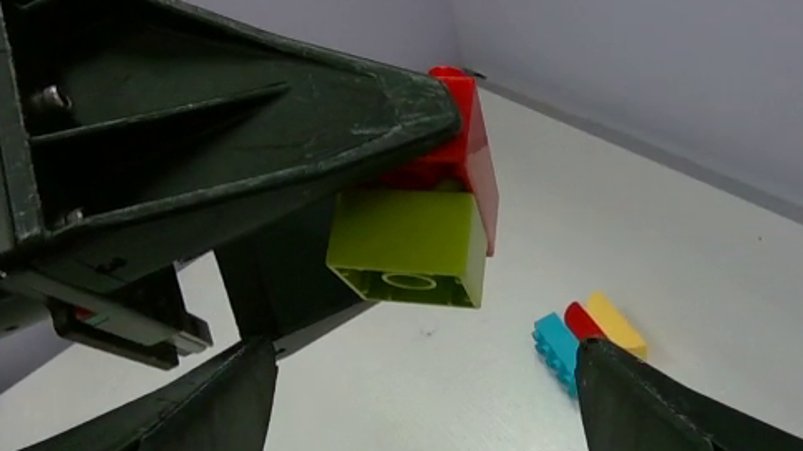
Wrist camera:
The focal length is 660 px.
**Question:** For someone standing in front of the camera and facing it, is the cyan brick @ x=559, y=345 to their right or left?
**Answer:** left

**Question:** Would moving the gripper left in the camera's view bring it closer to the yellow brick @ x=619, y=324?
**Answer:** no

